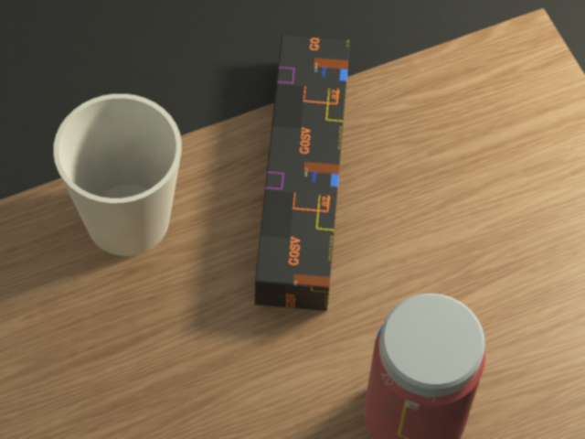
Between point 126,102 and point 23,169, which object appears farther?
point 23,169

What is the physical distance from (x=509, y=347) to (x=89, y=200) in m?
0.278

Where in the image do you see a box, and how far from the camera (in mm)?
(303,174), 1021 mm

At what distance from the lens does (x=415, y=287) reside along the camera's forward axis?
102.2 centimetres

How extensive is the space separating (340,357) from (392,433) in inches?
3.16

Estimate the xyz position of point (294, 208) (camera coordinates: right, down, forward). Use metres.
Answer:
(0.001, -0.007, 1.008)

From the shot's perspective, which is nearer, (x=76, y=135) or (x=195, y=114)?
(x=76, y=135)

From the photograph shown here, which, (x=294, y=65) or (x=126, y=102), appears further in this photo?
(x=294, y=65)

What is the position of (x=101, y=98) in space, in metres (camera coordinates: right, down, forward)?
(-0.117, -0.074, 0.979)

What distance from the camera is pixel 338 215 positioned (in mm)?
1046

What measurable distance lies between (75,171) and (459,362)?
281mm

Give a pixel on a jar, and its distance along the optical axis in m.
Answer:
(424, 369), 0.871 m

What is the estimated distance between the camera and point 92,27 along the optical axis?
3.655 ft

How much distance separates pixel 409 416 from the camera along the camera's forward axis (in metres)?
0.901

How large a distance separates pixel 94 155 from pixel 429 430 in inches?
10.93

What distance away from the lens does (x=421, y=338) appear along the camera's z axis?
0.880 m

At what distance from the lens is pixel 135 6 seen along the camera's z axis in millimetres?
1124

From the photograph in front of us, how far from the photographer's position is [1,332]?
100.1cm

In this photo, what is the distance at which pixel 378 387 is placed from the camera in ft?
2.962
